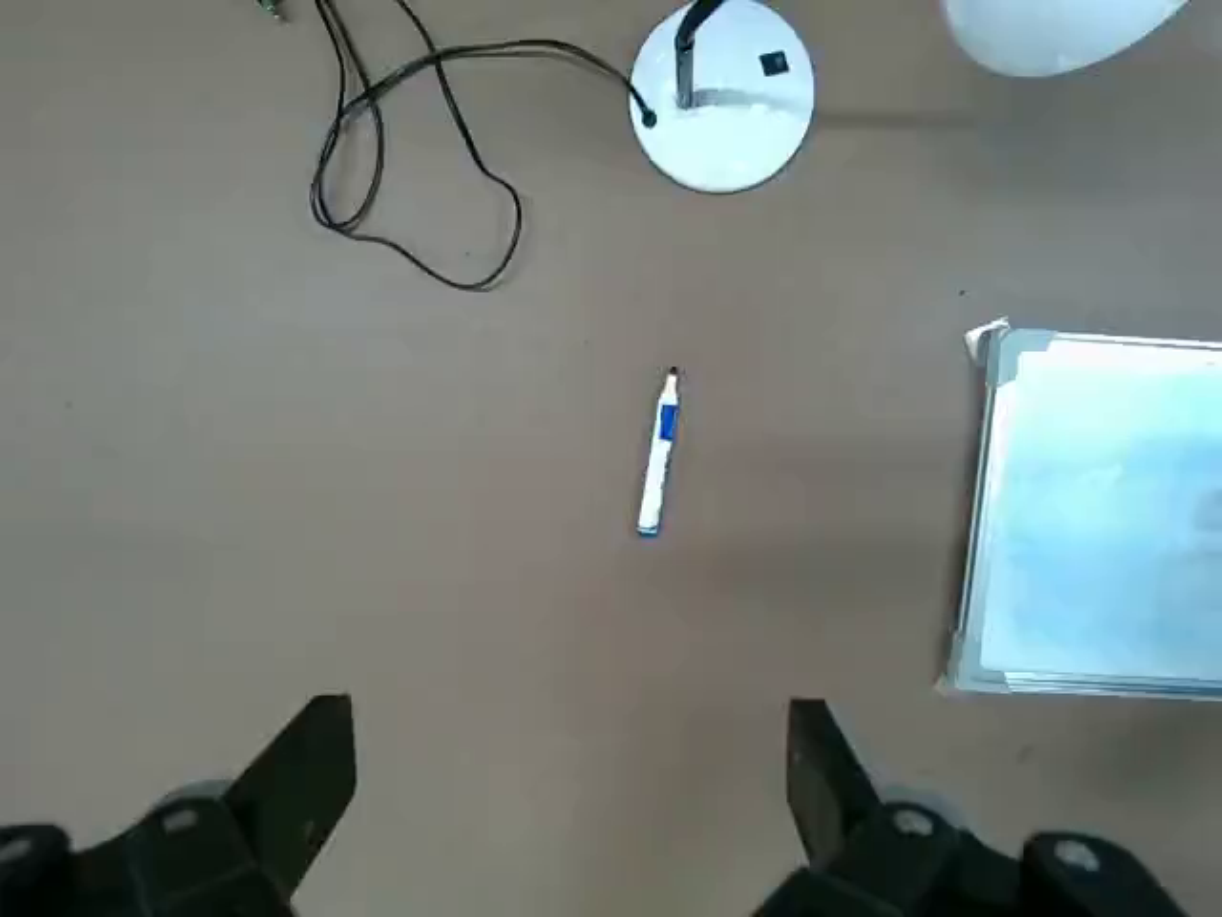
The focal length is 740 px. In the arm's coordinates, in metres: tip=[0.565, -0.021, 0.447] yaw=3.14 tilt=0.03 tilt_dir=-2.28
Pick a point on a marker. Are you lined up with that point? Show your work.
Marker: at (655, 451)
Where the gripper would land: (603, 473)
Offset right in the picture ~ 0.042 m
Offset up in the picture ~ 0.018 m
Picture right, in the arm's axes = (cos(yaw), sin(yaw)) = (cos(3.14), sin(3.14)) = (-1.000, 0.002)
Picture up, in the arm's axes = (-sin(yaw), cos(yaw)) = (-0.002, -1.000)
Move = offset right * picture right + offset up * picture up = 0.042 * (-1.000, 0.002) + 0.018 * (-0.002, -1.000) = (-0.042, -0.018) m
Target = tip + move = (0.565, -0.021) + (-0.042, -0.018) = (0.523, -0.039) m
Distance to move = sqrt((-0.042)**2 + (-0.018)**2) = 0.046 m
Lined up (within 0.02 m)? 0.046 >= 0.02, so no
